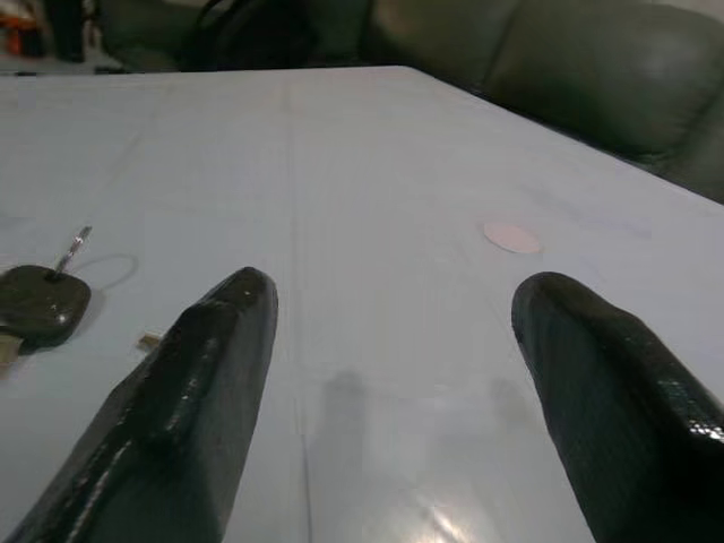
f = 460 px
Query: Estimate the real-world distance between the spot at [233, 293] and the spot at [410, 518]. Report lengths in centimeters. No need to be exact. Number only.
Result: 10
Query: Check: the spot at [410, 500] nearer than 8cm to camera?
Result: no
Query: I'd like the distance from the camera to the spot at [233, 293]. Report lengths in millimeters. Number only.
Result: 84
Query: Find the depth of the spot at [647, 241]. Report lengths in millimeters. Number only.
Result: 377
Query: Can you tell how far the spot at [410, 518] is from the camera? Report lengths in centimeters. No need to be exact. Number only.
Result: 14
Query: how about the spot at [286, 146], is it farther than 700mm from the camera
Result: no
